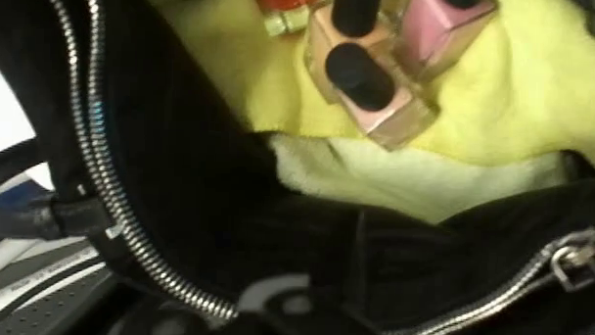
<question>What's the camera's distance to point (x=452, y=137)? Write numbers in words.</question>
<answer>thirty-one centimetres</answer>
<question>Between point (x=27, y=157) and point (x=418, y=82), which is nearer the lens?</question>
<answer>point (x=418, y=82)</answer>
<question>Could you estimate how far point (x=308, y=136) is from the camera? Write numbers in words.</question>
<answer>thirty-four centimetres</answer>
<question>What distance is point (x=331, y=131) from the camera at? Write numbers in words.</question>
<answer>thirty-three centimetres</answer>
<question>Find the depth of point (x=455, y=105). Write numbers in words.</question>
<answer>thirty centimetres</answer>
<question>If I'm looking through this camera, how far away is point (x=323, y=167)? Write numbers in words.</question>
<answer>thirty-three centimetres</answer>
